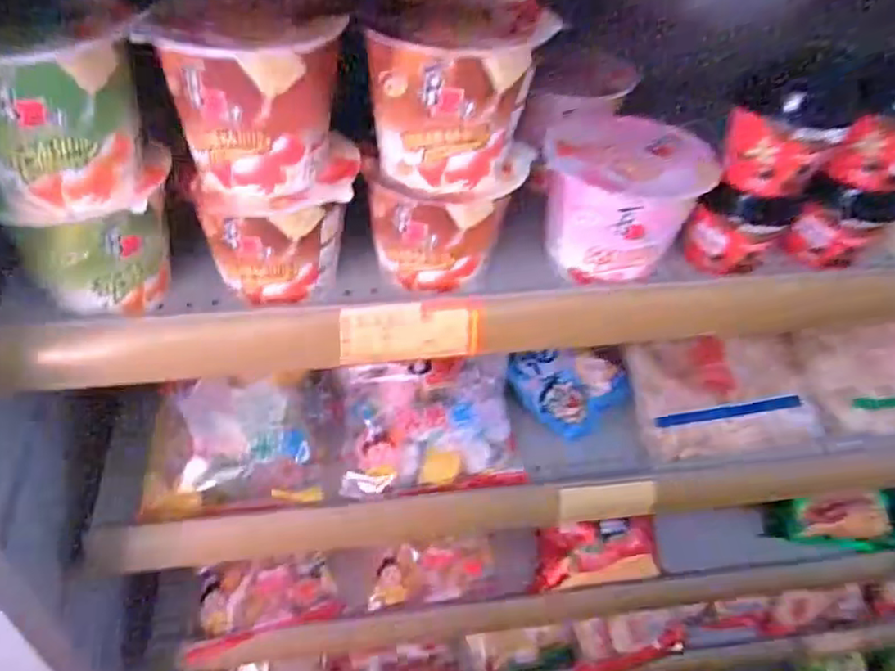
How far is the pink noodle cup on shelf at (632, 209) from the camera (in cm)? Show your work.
Endpoints: (546, 169), (721, 170)
True size ≈ 11.7 cm
Apparent size = √((721 − 546)² + (170 − 169)²) = 175 px
Focal length ≈ 650 px
Distance from the camera = focal length × true size ÷ apparent size = 650 × 11.7 ÷ 175 = 43.5 cm
